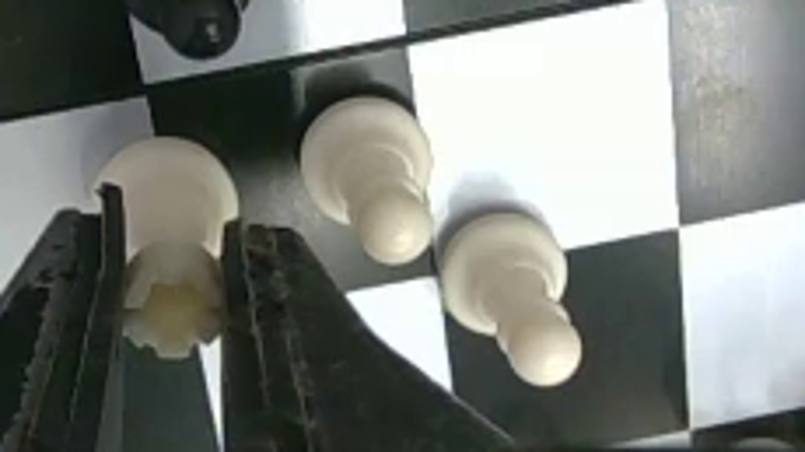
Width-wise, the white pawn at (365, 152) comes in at 1.4 cm.
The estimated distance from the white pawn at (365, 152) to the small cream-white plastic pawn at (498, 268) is 2.3 cm.
